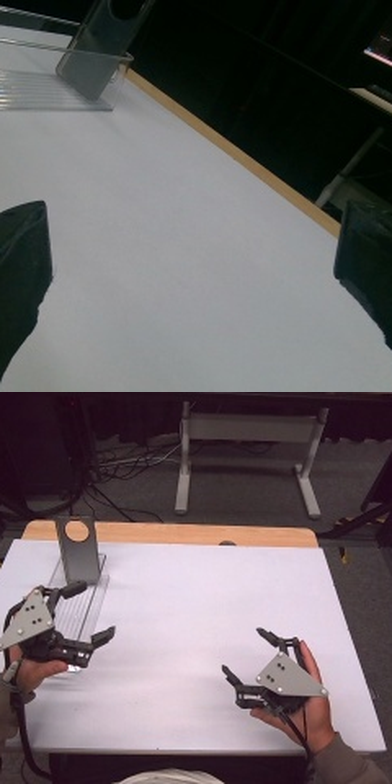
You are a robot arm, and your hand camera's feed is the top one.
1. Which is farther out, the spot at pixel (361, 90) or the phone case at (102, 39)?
The spot at pixel (361, 90), I'd say.
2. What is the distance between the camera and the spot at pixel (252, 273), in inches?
Depth: 12.7 in.
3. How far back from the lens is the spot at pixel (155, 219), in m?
It's 0.319 m away.
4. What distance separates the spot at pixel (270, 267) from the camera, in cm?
Roughly 34.2 cm.
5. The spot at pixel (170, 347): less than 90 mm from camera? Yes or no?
No.
